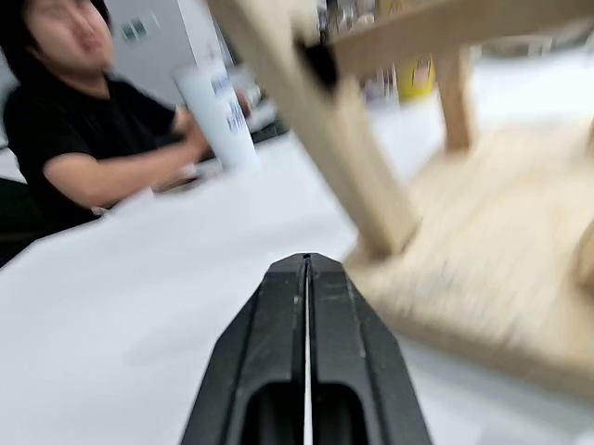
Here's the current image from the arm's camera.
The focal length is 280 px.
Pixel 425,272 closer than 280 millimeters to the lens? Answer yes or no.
Yes
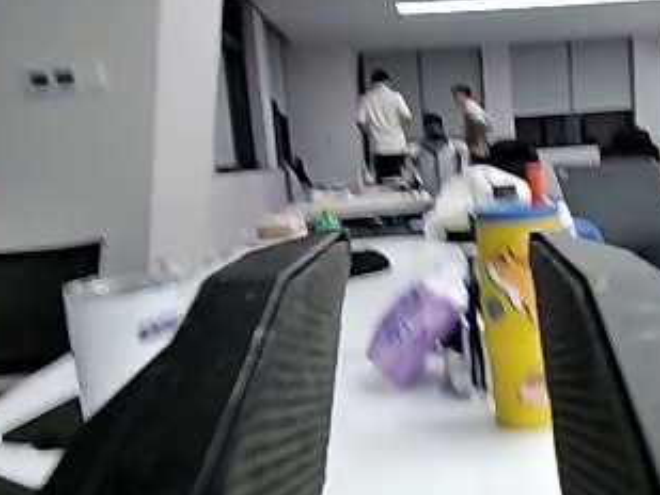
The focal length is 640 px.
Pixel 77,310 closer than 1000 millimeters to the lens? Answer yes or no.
Yes
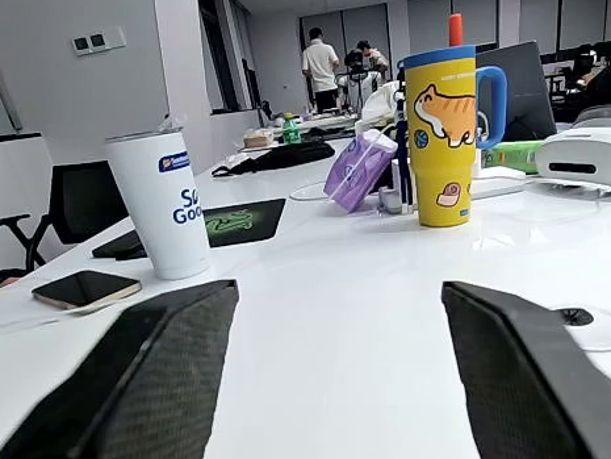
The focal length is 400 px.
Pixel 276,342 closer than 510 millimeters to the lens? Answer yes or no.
Yes
